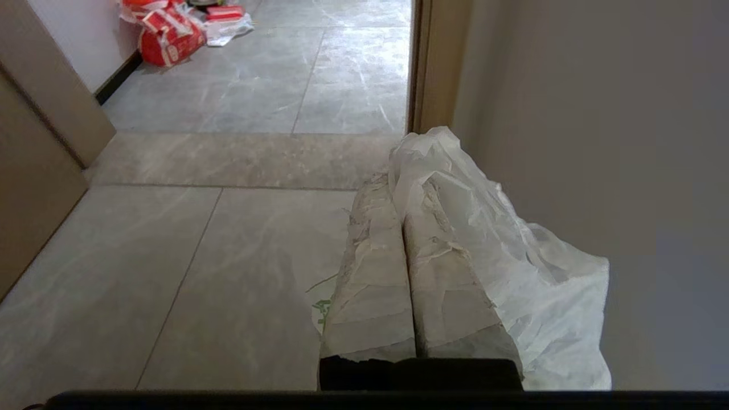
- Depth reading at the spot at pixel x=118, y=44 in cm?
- about 145.5cm
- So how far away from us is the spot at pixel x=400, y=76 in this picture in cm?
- about 143.5cm
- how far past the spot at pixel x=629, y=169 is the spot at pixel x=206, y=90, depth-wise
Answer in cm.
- about 108.3cm
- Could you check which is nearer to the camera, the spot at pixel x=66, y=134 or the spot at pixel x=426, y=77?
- the spot at pixel x=426, y=77
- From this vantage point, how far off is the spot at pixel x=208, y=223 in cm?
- about 97.4cm
